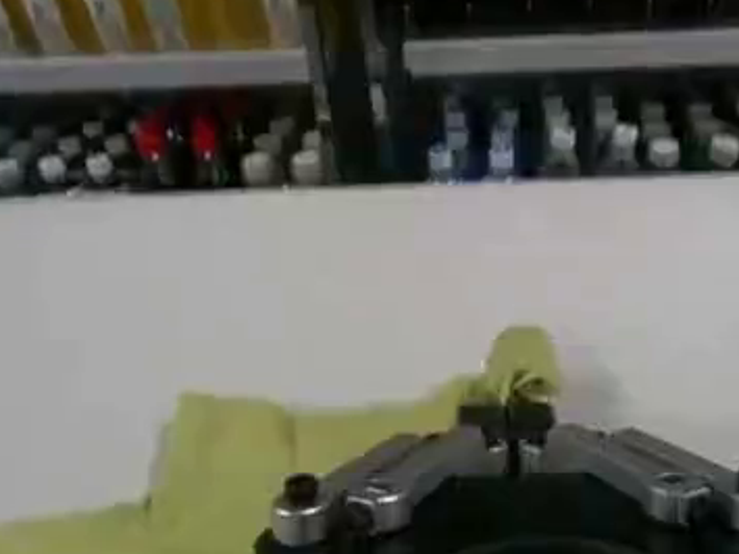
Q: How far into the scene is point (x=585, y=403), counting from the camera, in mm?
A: Point (x=585, y=403) sits about 237 millimetres away.
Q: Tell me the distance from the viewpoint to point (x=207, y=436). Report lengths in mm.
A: 250 millimetres.
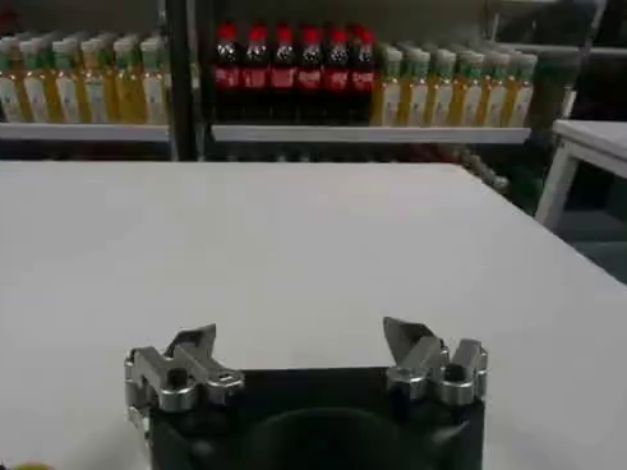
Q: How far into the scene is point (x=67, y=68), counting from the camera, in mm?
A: Point (x=67, y=68) sits about 1038 millimetres away.
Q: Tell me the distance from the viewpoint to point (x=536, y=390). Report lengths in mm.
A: 282 millimetres.
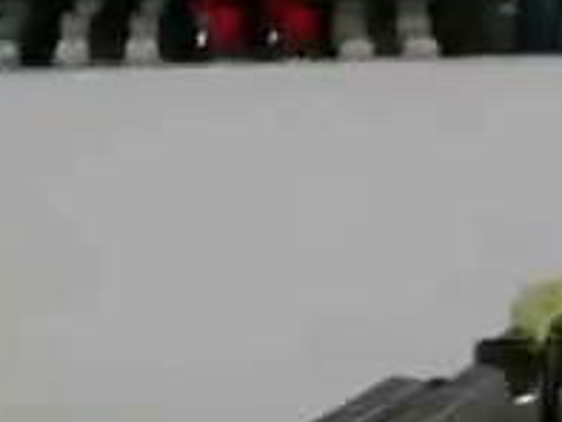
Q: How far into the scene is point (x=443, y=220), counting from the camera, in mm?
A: Point (x=443, y=220) sits about 348 millimetres away.
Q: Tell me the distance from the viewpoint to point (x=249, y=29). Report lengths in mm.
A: 1029 millimetres.
